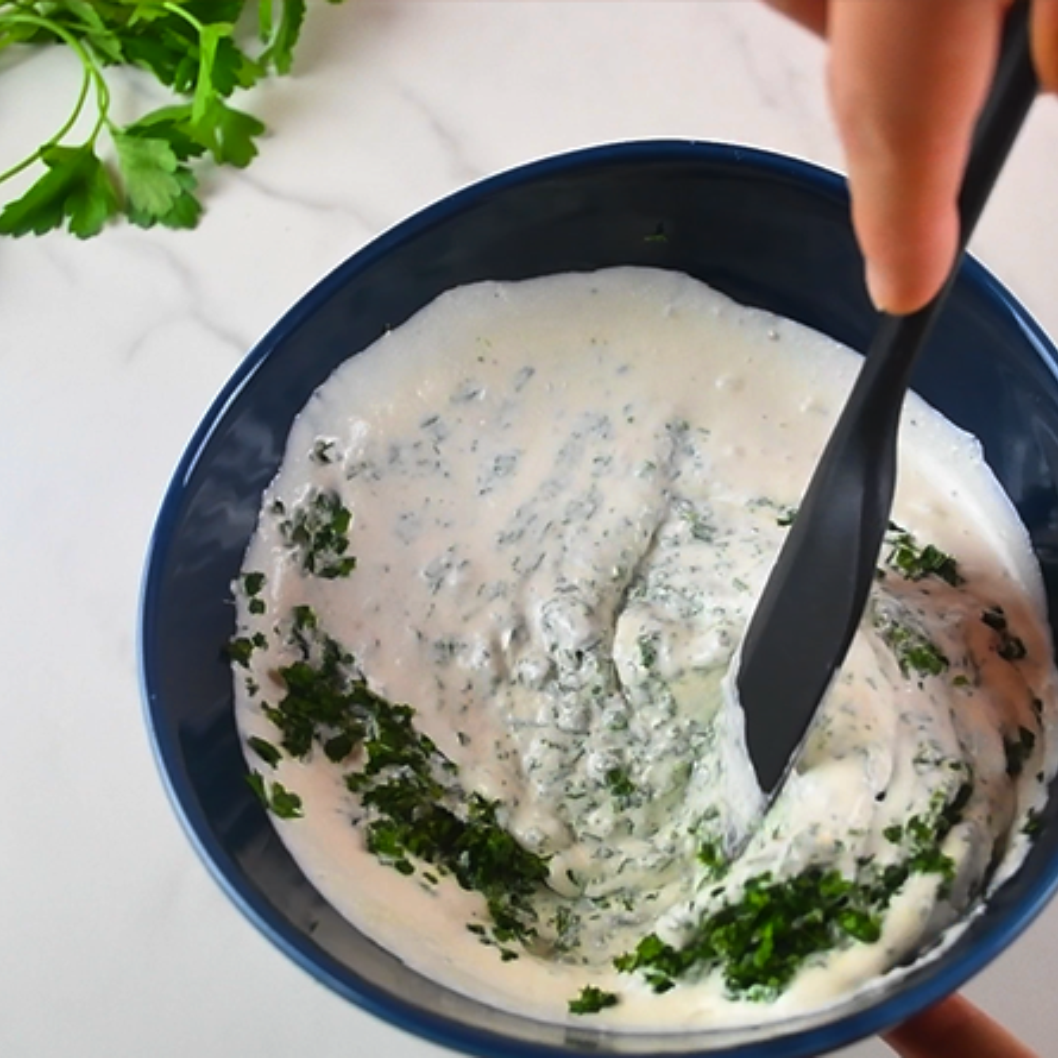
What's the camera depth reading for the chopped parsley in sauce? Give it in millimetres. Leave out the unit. 407
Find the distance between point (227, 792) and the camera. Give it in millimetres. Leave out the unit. 375
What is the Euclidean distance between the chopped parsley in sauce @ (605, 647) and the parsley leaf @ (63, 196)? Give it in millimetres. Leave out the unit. 157
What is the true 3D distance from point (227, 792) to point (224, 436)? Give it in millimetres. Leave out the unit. 62
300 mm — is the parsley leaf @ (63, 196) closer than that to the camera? No.
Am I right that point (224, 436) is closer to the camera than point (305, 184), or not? Yes.
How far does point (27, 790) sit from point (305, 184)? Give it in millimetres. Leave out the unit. 139
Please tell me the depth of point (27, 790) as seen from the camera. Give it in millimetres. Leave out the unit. 426
